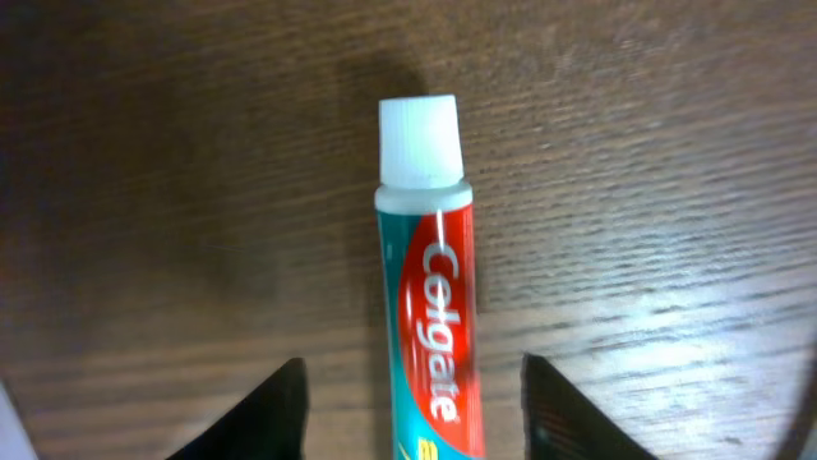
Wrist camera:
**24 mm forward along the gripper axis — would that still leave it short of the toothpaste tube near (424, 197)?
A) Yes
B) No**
B) No

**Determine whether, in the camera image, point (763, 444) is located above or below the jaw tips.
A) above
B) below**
B) below

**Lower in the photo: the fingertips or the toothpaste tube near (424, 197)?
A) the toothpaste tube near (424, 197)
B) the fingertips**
B) the fingertips

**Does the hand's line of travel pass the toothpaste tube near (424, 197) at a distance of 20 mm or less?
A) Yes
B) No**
B) No

